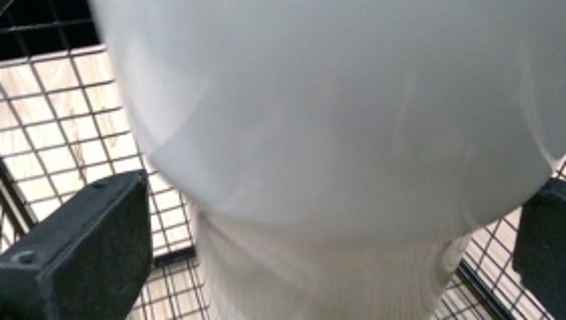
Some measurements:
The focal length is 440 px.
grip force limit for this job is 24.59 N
**Is pixel <224, 238> farther from the camera than pixel <61, 69>, or is it the other way around?**
Pixel <61, 69>.

**Say the depth of the point at <347, 69>. No need to be exact.**
5 cm.

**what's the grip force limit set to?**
24.59 N

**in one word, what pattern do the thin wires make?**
grid

**Estimate how far the point at <347, 69> lies from pixel <494, 274> in the physical scene. No need to be exact.**
23 cm.

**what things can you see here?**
a rounded glossy object, wire mesh, gripper fingers

**What is the depth value of pixel <176, 133>? No need to be exact.**
7 cm.

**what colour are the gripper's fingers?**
they're black.

